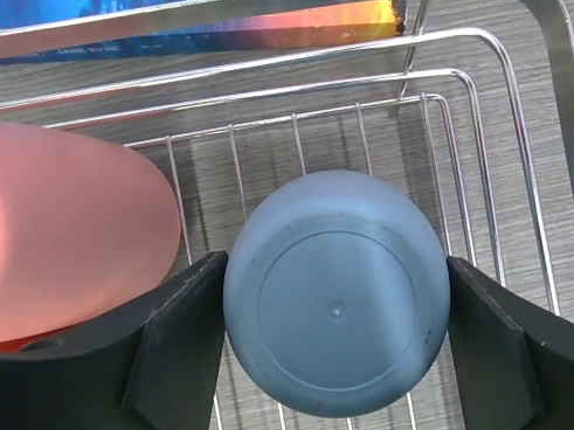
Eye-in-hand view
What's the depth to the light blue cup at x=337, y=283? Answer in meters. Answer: ~0.110 meters
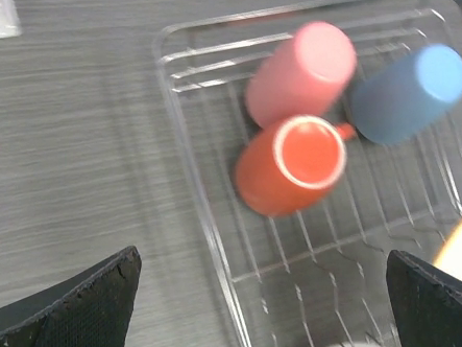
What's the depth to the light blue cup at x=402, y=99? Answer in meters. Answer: ~0.366 meters
